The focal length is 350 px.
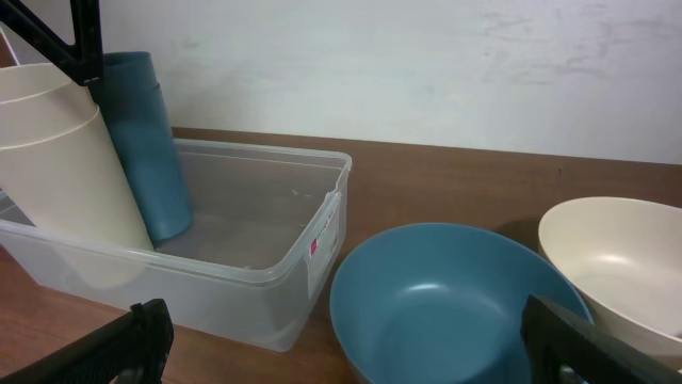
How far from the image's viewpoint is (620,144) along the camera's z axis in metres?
0.518

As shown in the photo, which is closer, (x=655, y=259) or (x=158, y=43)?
(x=655, y=259)

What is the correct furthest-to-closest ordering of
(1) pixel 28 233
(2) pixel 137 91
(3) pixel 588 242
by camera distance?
1. (3) pixel 588 242
2. (2) pixel 137 91
3. (1) pixel 28 233

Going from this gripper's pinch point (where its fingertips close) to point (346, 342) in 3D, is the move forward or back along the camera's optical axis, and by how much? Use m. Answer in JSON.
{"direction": "forward", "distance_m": 0.136}

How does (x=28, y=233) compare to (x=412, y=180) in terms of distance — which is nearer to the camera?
(x=28, y=233)

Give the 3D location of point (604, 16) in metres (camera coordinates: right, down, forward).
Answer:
(0.348, -0.227, 0.447)

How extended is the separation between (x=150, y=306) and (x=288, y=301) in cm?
17.4

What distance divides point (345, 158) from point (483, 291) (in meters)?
0.177

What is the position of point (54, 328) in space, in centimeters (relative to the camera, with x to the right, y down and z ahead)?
(-25.9, 12.5, 31.3)

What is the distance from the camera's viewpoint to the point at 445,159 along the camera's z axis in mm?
556

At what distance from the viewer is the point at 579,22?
1.501ft

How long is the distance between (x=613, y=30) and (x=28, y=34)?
1.990 feet

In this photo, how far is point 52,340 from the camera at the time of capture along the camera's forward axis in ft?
0.986

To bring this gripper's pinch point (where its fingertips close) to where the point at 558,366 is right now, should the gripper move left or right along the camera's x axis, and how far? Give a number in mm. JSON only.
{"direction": "right", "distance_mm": 52}

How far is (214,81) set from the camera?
0.682 metres

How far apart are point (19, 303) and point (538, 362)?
17.78 inches

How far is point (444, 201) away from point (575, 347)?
0.389 metres

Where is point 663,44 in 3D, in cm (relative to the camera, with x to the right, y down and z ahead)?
(42.0, -18.9, 44.3)

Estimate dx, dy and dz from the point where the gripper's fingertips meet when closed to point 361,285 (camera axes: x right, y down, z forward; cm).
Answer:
(2.0, 4.2, 18.6)

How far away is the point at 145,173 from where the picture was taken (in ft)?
1.173

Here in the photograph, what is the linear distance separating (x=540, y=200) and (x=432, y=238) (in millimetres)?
226

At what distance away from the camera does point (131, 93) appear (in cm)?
31.7

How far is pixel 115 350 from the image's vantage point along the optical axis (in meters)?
0.072

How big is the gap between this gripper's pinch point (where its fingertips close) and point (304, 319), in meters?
0.215

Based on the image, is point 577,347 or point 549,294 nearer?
point 577,347

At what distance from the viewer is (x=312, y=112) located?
0.651m

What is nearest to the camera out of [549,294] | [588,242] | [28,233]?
[549,294]
